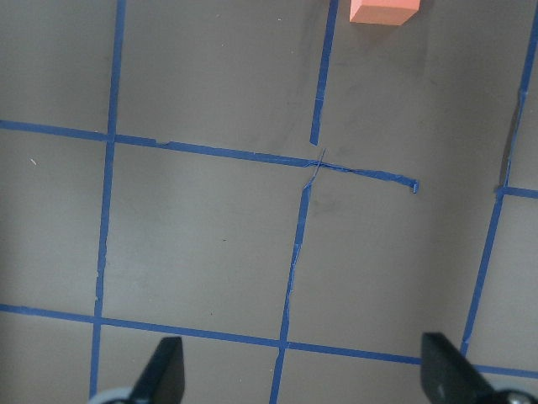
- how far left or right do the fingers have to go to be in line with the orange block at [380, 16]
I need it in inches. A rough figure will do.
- It comes to 4 in right.
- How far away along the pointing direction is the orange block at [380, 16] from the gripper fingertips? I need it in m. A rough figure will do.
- Roughly 0.28 m.
